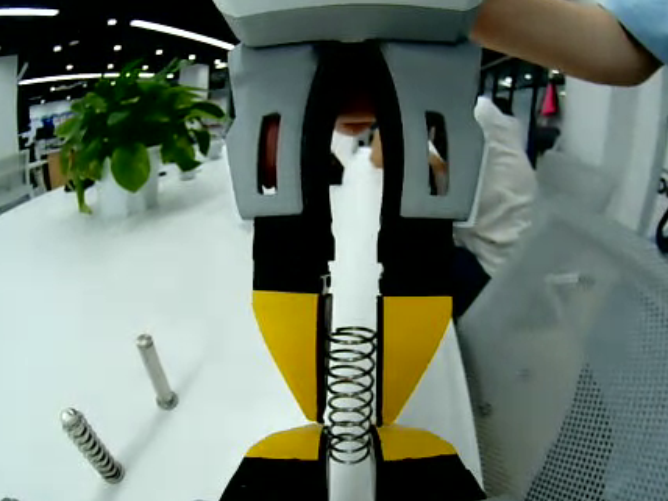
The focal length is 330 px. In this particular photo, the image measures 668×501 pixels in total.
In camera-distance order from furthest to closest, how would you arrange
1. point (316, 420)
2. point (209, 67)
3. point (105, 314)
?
point (209, 67), point (105, 314), point (316, 420)

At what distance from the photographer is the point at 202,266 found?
0.395 metres

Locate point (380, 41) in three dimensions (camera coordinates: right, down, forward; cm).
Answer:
(1.4, -6.8, 9.1)

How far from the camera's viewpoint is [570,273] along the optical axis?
0.690 feet

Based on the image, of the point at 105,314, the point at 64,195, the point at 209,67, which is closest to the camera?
the point at 105,314

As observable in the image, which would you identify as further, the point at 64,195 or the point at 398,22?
the point at 64,195

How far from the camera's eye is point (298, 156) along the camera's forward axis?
9.9cm

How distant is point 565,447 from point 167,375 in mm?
294

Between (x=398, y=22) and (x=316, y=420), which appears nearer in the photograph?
(x=398, y=22)

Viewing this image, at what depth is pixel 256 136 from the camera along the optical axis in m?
0.101

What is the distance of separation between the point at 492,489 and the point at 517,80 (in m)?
4.111

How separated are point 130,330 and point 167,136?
1.285ft

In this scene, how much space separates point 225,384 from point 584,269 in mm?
287

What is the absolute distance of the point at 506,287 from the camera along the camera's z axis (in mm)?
270

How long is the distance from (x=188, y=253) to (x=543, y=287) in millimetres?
421

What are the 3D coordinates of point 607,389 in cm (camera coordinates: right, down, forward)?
(17.3, 8.5, 14.2)

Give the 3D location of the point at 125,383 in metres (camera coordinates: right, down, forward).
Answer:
(-0.166, 0.102, 0.209)

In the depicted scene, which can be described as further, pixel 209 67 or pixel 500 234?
pixel 209 67

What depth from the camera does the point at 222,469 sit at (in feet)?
0.525

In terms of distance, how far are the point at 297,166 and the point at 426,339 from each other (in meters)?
0.065

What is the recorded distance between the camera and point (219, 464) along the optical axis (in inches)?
6.41

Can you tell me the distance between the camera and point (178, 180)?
85.3 centimetres

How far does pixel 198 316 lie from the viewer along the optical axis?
0.987 ft
